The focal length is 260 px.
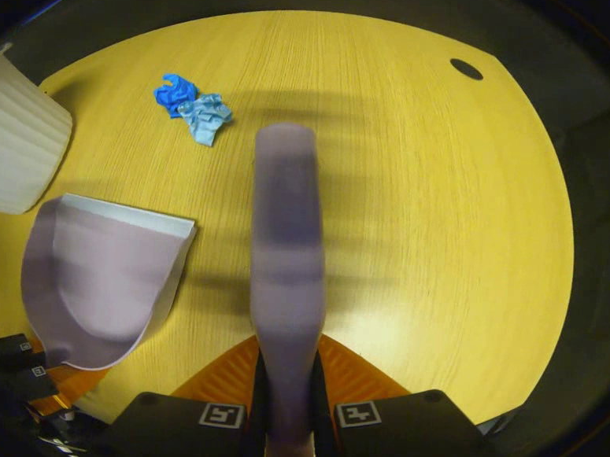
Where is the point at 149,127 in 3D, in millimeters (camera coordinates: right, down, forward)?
(-166, -130, 216)

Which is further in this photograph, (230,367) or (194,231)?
(194,231)

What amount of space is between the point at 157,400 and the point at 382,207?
0.202 meters

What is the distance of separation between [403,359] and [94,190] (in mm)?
355

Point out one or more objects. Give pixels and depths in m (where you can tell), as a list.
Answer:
- yellow desk (446, 226): 0.196 m
- broom (287, 249)

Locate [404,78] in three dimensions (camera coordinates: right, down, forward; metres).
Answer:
(0.124, -0.205, 0.235)

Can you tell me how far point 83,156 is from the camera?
8.20 inches

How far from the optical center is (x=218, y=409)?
0.060 m

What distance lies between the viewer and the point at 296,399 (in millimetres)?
92

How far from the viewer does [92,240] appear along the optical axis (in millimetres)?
189

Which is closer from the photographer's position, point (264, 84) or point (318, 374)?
point (318, 374)

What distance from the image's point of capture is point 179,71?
238 millimetres

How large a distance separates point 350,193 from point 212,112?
14.8cm

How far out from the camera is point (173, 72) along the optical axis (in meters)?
0.238

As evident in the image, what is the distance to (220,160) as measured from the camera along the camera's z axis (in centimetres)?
20.7

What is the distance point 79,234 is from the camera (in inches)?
7.47

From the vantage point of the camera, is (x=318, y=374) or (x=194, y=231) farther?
(x=194, y=231)

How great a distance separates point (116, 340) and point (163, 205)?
6.16 inches
